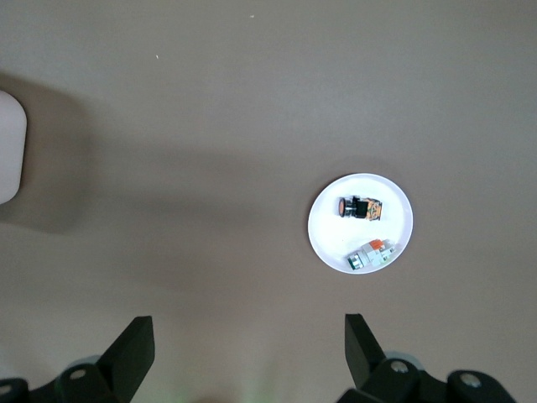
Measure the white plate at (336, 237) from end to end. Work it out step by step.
Physical size ≈ 18.4 cm
Edge pixels: (308, 223), (412, 223)
Size in the image = 412 - 308 = 104 px
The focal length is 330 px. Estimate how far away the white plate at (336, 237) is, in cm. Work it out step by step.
Distance = focal length · physical size / size in the image = 330 · 18.4 / 104 = 58.4 cm
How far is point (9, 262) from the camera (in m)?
0.615
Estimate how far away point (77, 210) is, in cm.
59.1
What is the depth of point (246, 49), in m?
0.526
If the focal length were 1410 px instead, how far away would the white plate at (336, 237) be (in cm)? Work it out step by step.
Distance = focal length · physical size / size in the image = 1410 · 18.4 / 104 = 249.5 cm
